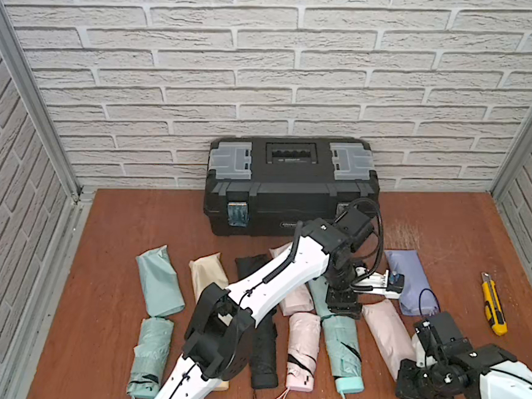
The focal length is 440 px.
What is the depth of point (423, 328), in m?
0.727
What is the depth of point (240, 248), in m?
1.087
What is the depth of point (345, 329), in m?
0.928
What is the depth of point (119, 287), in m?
1.032
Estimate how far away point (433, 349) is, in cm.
71.4
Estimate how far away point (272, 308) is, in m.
0.664
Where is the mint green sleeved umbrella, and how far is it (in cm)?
(342, 350), 90.3 cm
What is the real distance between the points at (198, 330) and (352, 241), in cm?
31.3
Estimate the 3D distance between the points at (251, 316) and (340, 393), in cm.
35.7
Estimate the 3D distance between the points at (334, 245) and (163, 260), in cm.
48.2
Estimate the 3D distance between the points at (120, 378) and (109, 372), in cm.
2.8
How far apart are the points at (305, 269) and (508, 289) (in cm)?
61.8
